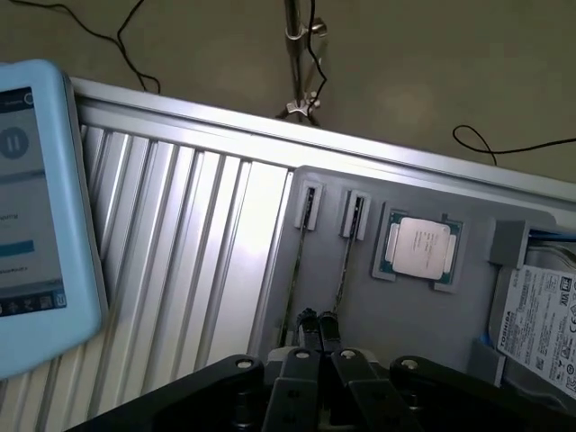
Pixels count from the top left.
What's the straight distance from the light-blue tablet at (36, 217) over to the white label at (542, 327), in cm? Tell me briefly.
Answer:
34.0 centimetres
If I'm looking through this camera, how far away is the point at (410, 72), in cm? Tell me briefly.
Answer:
112.4 centimetres, roughly.
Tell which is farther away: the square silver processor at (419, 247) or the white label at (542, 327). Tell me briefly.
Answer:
The square silver processor is further away.
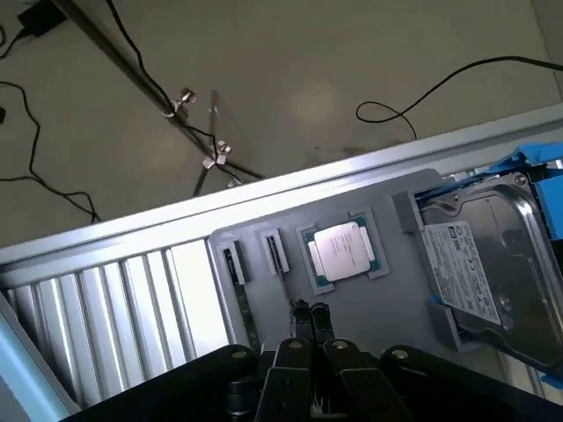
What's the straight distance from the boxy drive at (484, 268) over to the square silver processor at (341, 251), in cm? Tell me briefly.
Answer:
10.8 centimetres
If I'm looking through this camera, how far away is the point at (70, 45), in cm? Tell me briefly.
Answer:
119.5 centimetres, roughly.
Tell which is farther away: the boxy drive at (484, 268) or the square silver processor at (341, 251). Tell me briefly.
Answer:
The square silver processor is further away.
